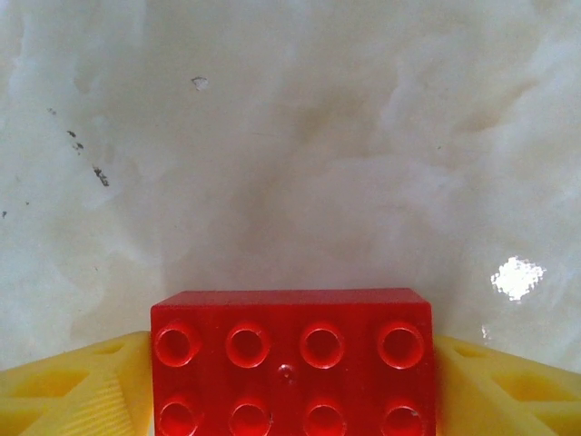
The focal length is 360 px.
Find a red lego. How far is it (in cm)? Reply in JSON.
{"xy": [251, 362], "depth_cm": 7.6}
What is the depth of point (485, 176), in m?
0.093
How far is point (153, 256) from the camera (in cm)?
10.3
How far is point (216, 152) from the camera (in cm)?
10.1
